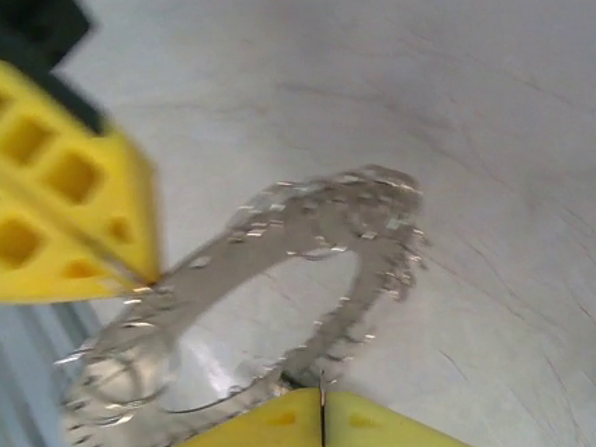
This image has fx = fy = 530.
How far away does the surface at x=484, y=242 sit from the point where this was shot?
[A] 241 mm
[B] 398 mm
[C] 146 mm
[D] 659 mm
[A]
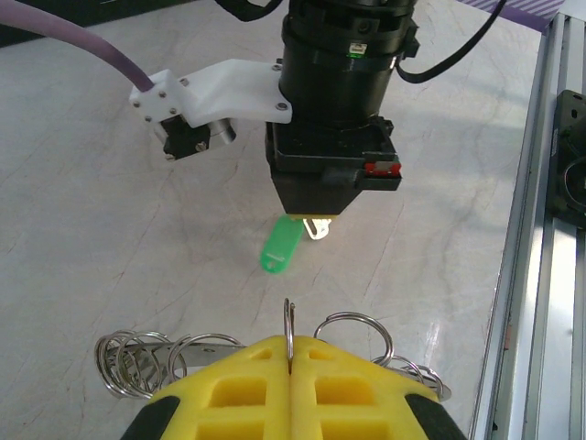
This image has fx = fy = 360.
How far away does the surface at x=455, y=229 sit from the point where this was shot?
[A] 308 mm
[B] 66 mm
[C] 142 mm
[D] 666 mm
[A]
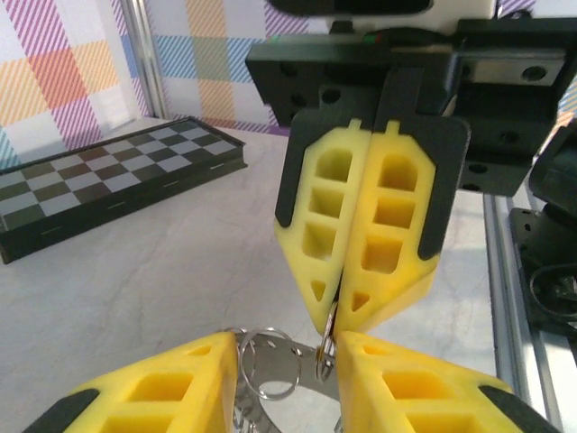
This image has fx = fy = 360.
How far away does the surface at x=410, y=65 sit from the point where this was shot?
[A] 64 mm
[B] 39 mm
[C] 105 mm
[C]
